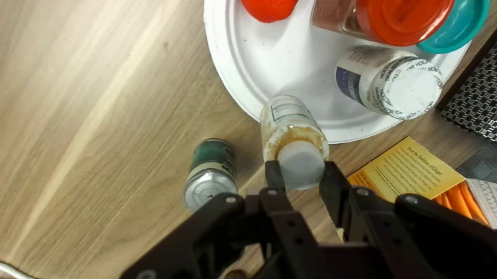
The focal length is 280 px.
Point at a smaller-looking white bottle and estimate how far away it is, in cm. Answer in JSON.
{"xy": [388, 81], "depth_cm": 17.9}
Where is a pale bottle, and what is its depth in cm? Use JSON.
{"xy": [291, 112], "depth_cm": 19.7}
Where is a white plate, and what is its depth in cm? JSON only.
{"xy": [280, 65], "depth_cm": 25.3}
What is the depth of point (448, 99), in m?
0.269
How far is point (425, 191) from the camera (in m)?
0.235
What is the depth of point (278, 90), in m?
0.260
